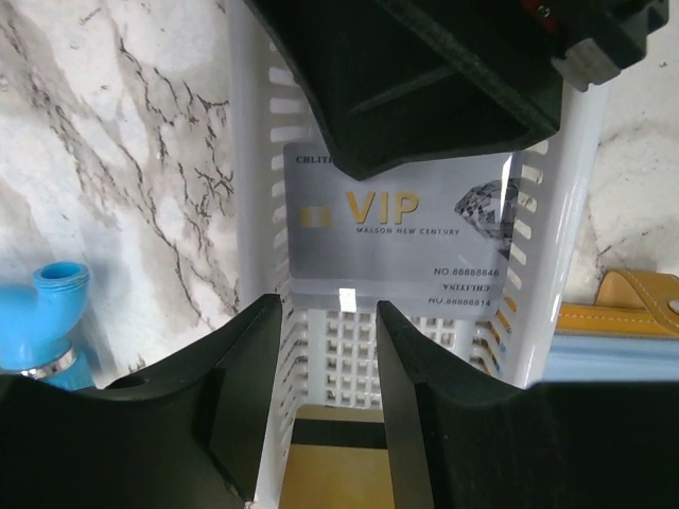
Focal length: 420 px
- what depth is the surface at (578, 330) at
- about 0.174 m
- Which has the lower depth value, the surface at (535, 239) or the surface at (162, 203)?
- the surface at (535, 239)
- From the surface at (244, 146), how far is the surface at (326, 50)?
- about 0.051 m
